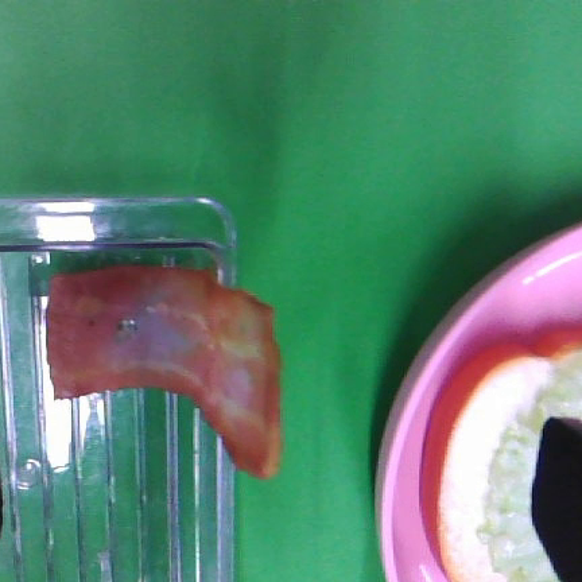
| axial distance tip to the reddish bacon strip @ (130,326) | 106 mm |
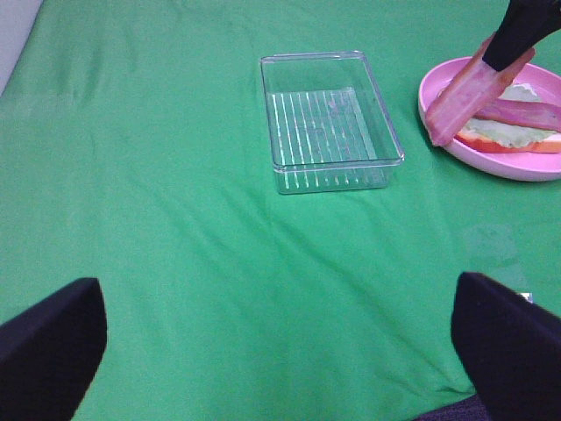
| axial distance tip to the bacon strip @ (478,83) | 342 mm |
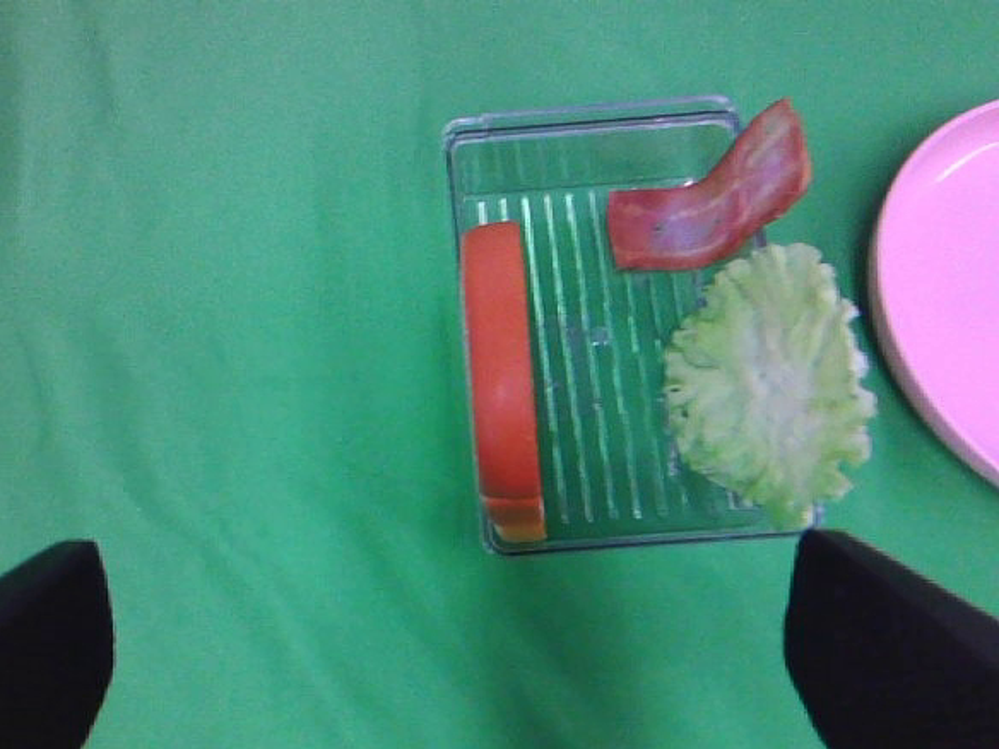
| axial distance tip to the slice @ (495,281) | 166 mm |
